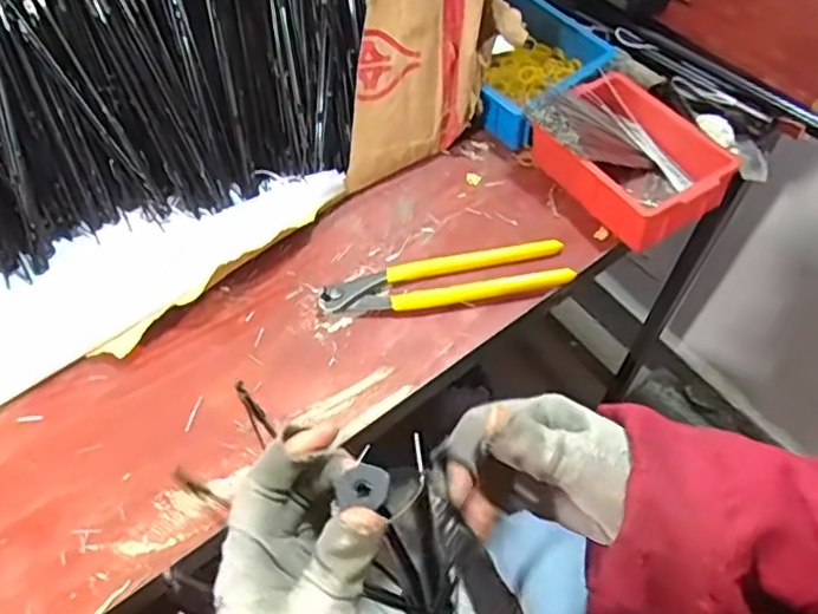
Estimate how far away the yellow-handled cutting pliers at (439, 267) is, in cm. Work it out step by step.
Edges: (318, 302), (556, 239)
True size across the view ~ 19.4 cm
Apparent size = sqrt((556 - 318)**2 + (302 - 239)**2) = 246 px
Focal length ~ 680 px
Depth = focal length * true size / apparent size = 680 * 19.4 / 246 = 53.6 cm
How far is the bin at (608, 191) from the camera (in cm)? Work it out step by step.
Edges: (570, 89), (710, 211)
True size across the view ~ 15.1 cm
Apparent size = sqrt((710 - 570)**2 + (211 - 89)**2) = 186 px
Depth = focal length * true size / apparent size = 680 * 15.1 / 186 = 55.2 cm
